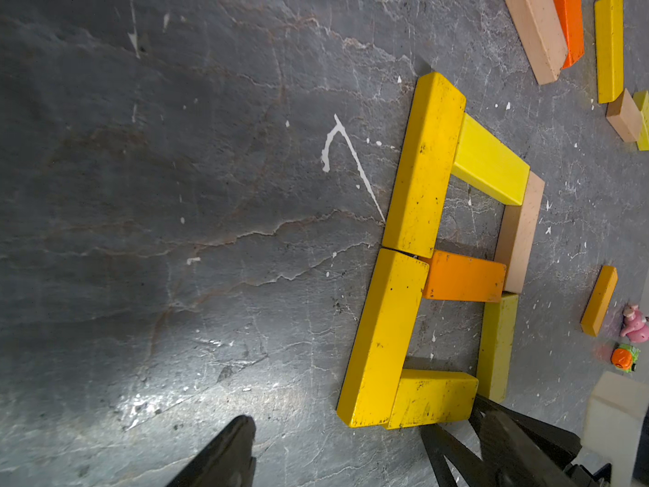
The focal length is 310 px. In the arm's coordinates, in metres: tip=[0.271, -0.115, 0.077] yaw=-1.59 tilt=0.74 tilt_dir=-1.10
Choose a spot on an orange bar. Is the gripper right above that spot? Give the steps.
Orange bar: at (463, 279)
Going straight down, the gripper lands at: (282, 359)
Gap right in the image ~ 0.120 m
Gap up in the image ~ 0.023 m
Image right, in the arm's axes = (cos(yaw), sin(yaw)) = (cos(-1.59), sin(-1.59)) = (-0.019, -1.000)
Image up, in the arm's axes = (-sin(yaw), cos(yaw)) = (1.000, -0.019)
Move = gap right * image right + gap up * image up = 0.120 * (-0.019, -1.000) + 0.023 * (1.000, -0.019) = (0.021, -0.120) m
New position = tip + move = (0.271, -0.115) + (0.021, -0.120) = (0.292, -0.235) m
Length of the move = sqrt(0.021**2 + (-0.120)**2) = 0.122 m
Lined up (within 0.02 m)? 0.122 >= 0.02, so no
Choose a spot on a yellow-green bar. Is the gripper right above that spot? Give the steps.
Yellow-green bar: at (487, 165)
Going straight down, the gripper lands at: (282, 359)
Gap right in the image ~ 0.136 m
Gap up in the image ~ 0.093 m
Image right, in the arm's axes = (cos(yaw), sin(yaw)) = (cos(-1.59), sin(-1.59)) = (-0.019, -1.000)
Image up, in the arm's axes = (-sin(yaw), cos(yaw)) = (1.000, -0.019)
Move = gap right * image right + gap up * image up = 0.136 * (-0.019, -1.000) + 0.093 * (1.000, -0.019) = (0.090, -0.138) m
New position = tip + move = (0.271, -0.115) + (0.090, -0.138) = (0.361, -0.253) m
Length of the move = sqrt(0.090**2 + (-0.138)**2) = 0.165 m
Lined up (within 0.02 m)? 0.165 >= 0.02, so no
